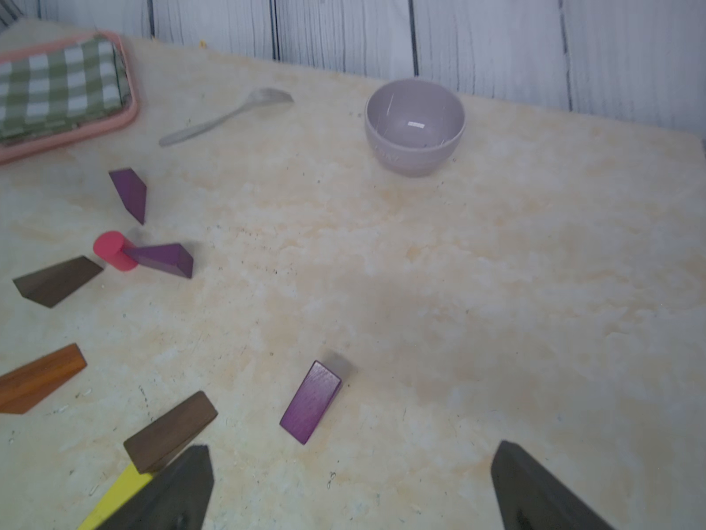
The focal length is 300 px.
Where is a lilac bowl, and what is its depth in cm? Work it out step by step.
Pixel: (415, 118)
Endpoints: (365, 106), (457, 145)
Size in pixels = √((457 - 365)² + (145 - 106)²) = 100 px
True size ≈ 11.1 cm
Depth = focal length × true size / size in pixels = 300 × 11.1 / 100 = 33.3 cm
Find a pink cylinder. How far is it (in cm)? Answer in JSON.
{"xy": [109, 245], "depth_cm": 29.9}
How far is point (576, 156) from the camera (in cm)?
38.5
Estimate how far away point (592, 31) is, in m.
0.372
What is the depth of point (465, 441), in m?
0.256
